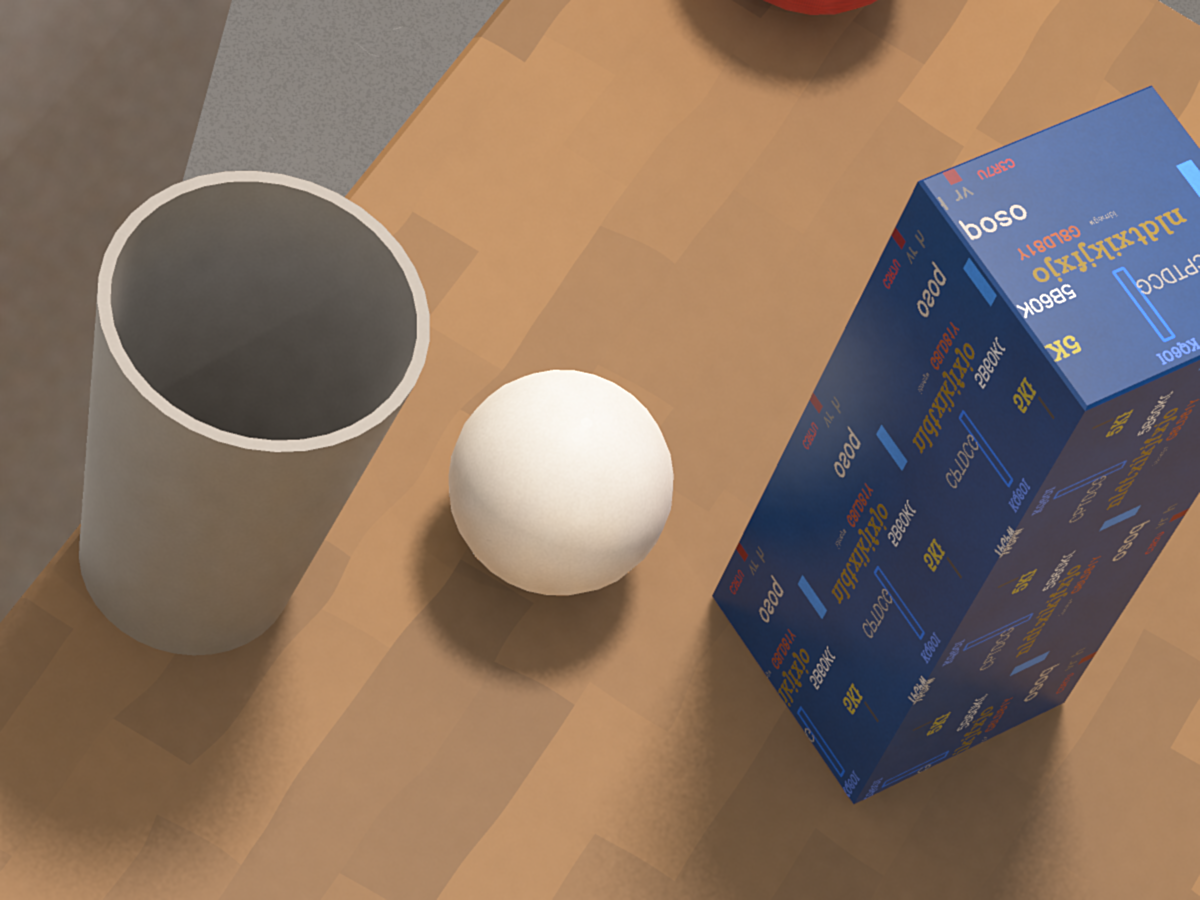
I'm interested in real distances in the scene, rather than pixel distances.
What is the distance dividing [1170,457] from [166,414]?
234mm

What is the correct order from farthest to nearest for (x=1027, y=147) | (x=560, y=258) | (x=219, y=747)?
(x=560, y=258) → (x=219, y=747) → (x=1027, y=147)

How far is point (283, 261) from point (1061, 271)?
19.4 centimetres

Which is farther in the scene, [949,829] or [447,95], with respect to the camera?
[447,95]

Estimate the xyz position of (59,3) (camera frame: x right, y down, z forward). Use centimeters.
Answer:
(-16.1, -13.3, 139.5)

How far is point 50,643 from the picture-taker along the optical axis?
3.788ft

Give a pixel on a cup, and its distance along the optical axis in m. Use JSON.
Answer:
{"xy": [245, 356], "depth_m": 1.151}

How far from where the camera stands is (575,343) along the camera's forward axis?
124.0cm

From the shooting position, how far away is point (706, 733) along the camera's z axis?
3.887 feet

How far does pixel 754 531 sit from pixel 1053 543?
0.340 ft

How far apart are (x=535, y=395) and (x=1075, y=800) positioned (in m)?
0.176

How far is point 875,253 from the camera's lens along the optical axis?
127.9 cm

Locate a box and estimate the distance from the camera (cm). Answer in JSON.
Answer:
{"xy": [986, 449], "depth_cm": 107.0}

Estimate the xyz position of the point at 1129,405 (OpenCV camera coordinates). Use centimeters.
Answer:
(11.8, -1.0, 104.4)

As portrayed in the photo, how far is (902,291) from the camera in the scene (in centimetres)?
107.6

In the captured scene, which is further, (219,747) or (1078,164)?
(219,747)

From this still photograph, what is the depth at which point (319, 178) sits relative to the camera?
205.7cm

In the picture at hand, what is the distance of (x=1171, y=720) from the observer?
4.002ft

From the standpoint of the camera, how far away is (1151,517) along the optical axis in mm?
1123
